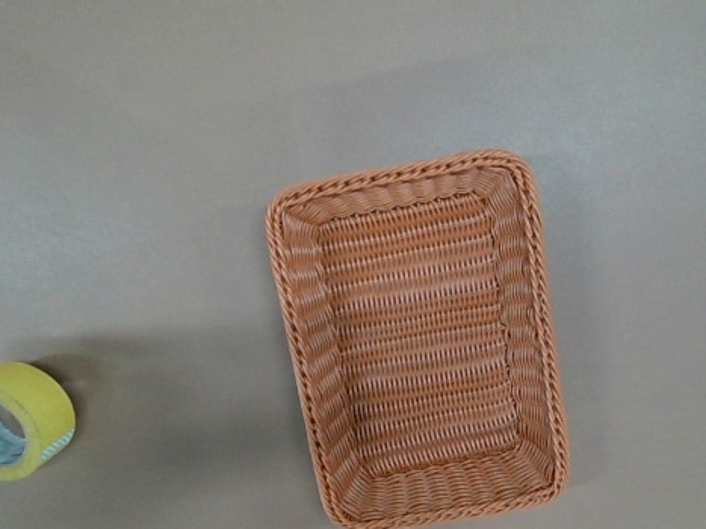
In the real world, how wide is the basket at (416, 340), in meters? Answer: My estimate is 0.246 meters.
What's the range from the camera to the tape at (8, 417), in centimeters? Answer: Maybe 57.6 centimeters.
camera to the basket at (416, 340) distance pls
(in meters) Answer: Estimated at 0.602 meters.
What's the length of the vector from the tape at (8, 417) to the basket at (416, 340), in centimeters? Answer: About 41.4 centimeters apart.
